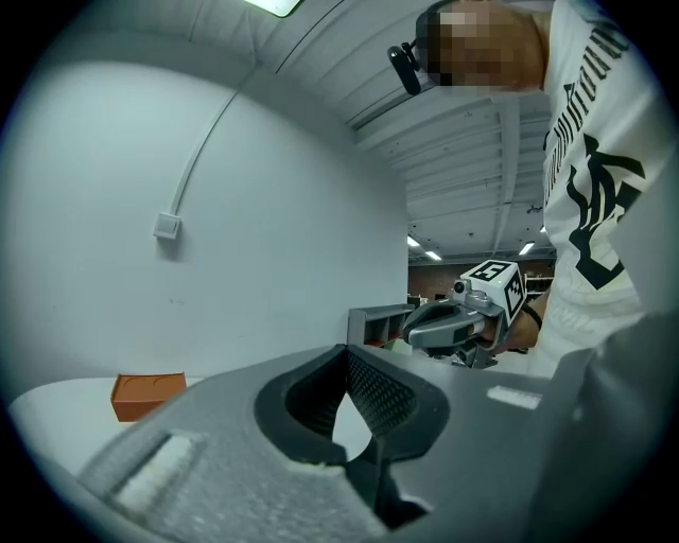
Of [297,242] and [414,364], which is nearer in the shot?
[414,364]

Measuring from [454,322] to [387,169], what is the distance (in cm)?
201.7

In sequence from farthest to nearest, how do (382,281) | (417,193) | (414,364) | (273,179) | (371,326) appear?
(417,193), (382,281), (371,326), (273,179), (414,364)

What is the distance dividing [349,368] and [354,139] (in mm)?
1763

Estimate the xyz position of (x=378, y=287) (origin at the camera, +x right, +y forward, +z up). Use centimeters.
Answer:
(33.3, 140.6, -16.8)

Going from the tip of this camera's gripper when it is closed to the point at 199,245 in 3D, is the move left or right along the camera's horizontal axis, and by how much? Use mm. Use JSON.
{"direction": "left", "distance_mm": 585}

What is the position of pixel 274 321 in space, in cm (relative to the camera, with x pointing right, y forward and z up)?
(-33.5, 74.9, -26.5)

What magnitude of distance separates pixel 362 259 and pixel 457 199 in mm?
2277

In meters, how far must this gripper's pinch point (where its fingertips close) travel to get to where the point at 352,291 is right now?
1.066

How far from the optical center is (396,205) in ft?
5.747

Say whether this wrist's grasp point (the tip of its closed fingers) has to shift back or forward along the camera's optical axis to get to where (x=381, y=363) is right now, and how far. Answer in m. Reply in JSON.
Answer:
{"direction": "back", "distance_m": 0.031}

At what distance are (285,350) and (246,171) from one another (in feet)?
3.110

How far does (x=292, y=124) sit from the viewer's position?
0.818 meters

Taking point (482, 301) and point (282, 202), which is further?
point (282, 202)

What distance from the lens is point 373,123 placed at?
1.146m

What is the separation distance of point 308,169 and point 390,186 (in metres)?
1.160

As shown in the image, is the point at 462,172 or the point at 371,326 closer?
the point at 371,326

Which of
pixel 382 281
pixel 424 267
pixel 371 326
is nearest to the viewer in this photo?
pixel 371 326

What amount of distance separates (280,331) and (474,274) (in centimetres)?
82.7

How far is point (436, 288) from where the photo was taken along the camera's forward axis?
19.545 ft

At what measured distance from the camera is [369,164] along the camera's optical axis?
141.8cm

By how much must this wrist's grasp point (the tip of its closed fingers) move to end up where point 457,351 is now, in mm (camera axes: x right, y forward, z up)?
(167, 84, -70)

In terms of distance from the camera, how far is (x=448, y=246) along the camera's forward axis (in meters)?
4.623

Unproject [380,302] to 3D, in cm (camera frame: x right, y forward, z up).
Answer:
(36.1, 142.9, -30.9)

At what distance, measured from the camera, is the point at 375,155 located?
1507 mm

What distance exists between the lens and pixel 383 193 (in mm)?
1563

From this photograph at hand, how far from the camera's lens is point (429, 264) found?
6010 millimetres
